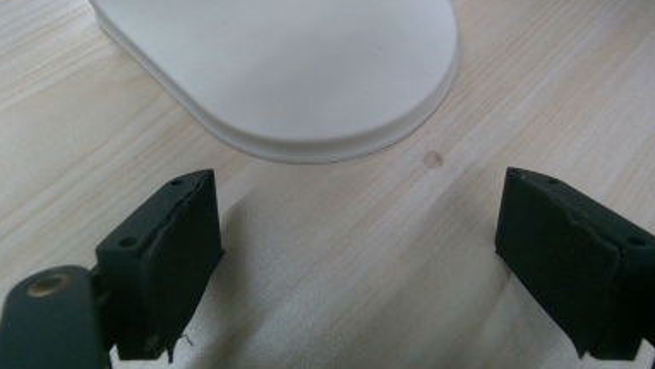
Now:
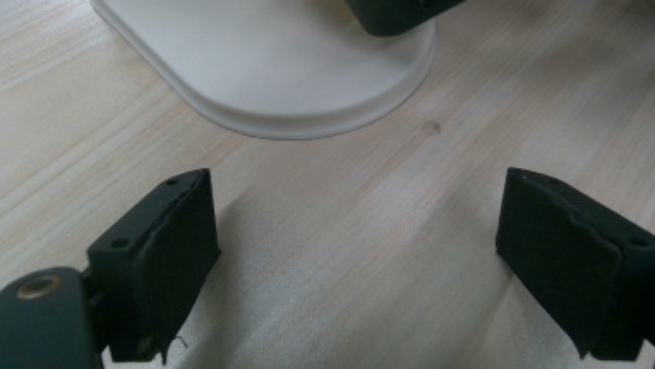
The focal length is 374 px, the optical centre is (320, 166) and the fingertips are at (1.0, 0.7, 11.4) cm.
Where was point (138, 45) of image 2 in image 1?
[140, 60]
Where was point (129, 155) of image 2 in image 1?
[133, 173]
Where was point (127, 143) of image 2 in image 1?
[131, 161]
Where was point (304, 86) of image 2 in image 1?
[313, 110]
